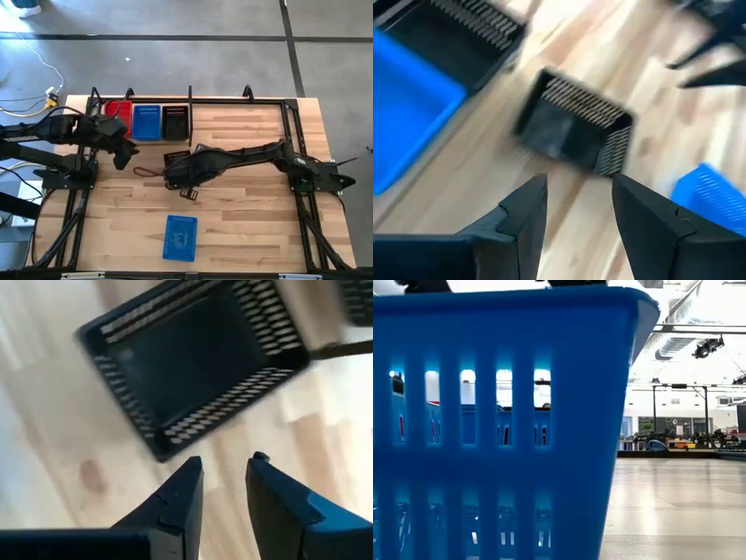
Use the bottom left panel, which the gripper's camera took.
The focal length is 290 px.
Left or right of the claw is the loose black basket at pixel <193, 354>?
left
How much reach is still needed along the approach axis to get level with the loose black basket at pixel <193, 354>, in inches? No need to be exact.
7
